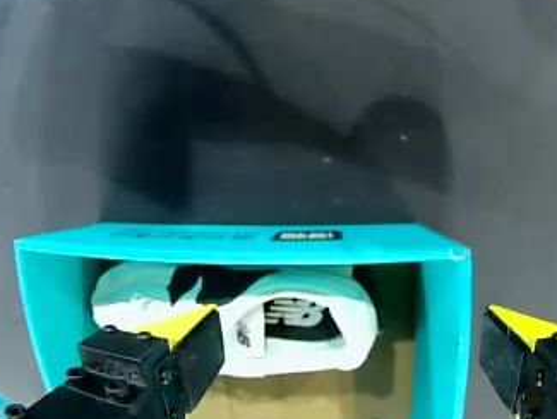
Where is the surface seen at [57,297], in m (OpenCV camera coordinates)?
(-0.230, 0.092, 0.313)

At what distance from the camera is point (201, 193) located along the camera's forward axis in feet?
1.246

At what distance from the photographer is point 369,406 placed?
0.364 m

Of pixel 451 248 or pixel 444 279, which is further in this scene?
pixel 444 279

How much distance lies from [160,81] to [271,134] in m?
0.147

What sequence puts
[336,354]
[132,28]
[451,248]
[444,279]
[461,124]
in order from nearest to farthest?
[451,248] → [444,279] → [336,354] → [461,124] → [132,28]

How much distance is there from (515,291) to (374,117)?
0.251m

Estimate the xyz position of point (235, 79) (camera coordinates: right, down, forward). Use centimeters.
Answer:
(-4.9, -13.4, 36.6)

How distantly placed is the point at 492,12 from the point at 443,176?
206 mm

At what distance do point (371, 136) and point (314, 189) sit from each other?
7.8cm

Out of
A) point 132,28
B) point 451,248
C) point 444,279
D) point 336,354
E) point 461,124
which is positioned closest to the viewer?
point 451,248

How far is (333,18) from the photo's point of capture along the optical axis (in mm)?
345

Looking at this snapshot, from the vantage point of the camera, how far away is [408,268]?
0.348 metres

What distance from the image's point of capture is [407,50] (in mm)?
336

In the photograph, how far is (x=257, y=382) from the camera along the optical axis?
38.1 cm

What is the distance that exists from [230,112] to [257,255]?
0.633ft

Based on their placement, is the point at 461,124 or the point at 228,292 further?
the point at 461,124

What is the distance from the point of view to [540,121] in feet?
1.041

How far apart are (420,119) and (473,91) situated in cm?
7.0

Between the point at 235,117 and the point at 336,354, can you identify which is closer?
the point at 336,354

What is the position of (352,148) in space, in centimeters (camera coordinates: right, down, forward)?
(7.3, -6.1, 35.3)

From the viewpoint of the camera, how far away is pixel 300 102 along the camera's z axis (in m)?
0.357

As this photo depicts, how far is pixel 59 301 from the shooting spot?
316 mm
